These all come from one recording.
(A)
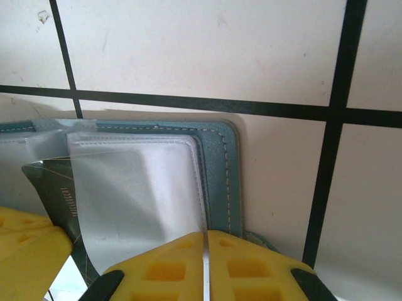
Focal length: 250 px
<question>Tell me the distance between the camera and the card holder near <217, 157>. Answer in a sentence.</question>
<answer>Its depth is about 8.0 centimetres.</answer>
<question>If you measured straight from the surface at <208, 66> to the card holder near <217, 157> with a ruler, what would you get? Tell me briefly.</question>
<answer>Estimated: 2.8 centimetres.</answer>
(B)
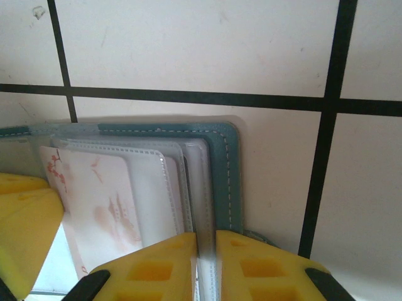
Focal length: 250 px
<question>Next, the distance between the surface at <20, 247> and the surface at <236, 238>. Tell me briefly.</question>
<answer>roughly 7.8 centimetres</answer>
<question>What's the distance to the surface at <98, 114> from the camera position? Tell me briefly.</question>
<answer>Estimated at 10.2 centimetres.</answer>
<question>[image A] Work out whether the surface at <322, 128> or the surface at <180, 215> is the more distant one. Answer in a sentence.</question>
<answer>The surface at <180, 215> lies farther out.</answer>
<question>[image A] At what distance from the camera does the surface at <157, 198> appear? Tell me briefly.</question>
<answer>Maybe 9.3 centimetres.</answer>
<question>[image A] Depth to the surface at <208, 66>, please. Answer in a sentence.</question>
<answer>Its depth is about 7.3 centimetres.</answer>
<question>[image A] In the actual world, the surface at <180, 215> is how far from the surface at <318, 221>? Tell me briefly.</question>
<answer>About 4.7 centimetres apart.</answer>
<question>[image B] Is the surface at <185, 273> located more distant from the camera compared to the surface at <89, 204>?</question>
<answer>No.</answer>
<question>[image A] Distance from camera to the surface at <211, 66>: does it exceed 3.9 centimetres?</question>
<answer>Yes.</answer>
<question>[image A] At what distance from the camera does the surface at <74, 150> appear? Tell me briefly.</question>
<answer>About 9.9 centimetres.</answer>
